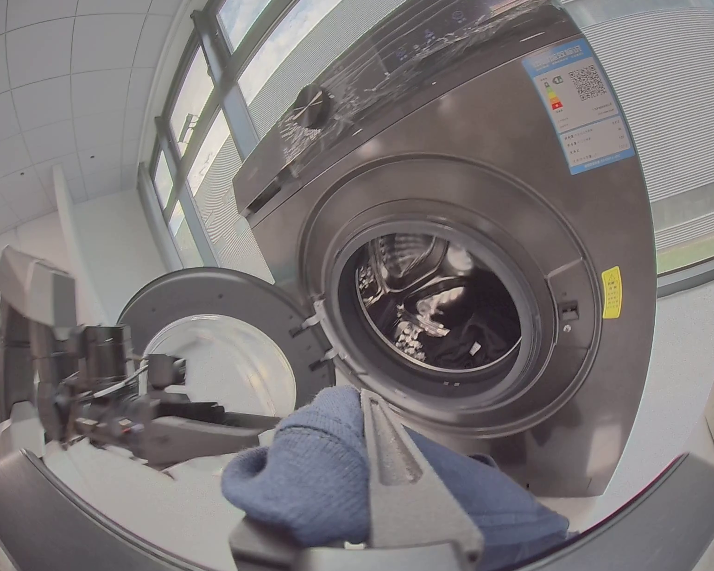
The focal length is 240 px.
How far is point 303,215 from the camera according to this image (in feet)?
1.184

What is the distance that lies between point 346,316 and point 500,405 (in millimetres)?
291

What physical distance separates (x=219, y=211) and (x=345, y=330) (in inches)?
84.16

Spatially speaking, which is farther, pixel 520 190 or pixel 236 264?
pixel 236 264

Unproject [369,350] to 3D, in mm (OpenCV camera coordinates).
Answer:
(25, 126, 456)

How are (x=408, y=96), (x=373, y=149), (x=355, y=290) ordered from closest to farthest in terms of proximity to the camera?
(x=408, y=96)
(x=373, y=149)
(x=355, y=290)

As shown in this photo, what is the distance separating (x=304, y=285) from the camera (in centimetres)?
45.3

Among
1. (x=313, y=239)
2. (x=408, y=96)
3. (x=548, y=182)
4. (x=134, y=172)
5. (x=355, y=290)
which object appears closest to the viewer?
(x=548, y=182)

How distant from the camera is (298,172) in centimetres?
32.0

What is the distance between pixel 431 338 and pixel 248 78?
188.5cm

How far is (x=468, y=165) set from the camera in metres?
0.205

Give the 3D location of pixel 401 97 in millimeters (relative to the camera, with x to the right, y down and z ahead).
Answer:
(47, -189, 199)

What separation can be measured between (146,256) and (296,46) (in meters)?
3.630

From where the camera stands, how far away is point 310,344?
16.96 inches

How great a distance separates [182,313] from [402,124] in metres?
0.438

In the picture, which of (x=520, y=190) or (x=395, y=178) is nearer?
(x=520, y=190)

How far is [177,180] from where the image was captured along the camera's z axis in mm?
2210

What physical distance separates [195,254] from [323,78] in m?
3.094

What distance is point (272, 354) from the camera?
1.330ft

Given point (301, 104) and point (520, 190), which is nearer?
point (520, 190)

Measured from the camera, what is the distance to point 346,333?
0.436m

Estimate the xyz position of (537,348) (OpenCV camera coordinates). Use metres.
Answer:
(0.211, 0.077, 0.241)

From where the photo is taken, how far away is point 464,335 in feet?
1.383
